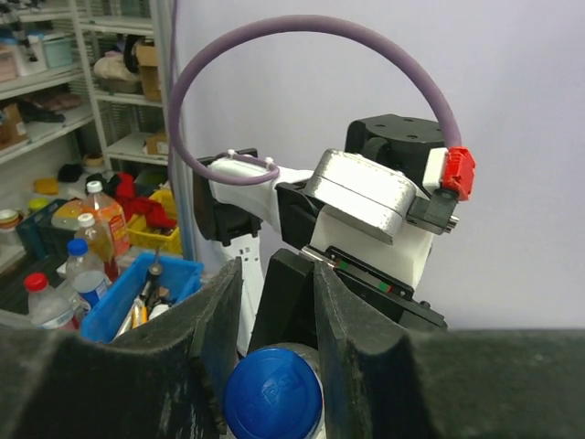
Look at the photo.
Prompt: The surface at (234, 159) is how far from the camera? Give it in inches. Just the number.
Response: 17.7

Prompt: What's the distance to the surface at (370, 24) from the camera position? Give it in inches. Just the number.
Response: 22.2

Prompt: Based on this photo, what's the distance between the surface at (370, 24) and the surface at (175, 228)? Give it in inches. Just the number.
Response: 76.2

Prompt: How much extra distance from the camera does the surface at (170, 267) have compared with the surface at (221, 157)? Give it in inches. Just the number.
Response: 12.5

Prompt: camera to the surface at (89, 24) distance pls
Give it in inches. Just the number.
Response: 79.5

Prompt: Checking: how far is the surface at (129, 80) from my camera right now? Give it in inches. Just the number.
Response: 85.1

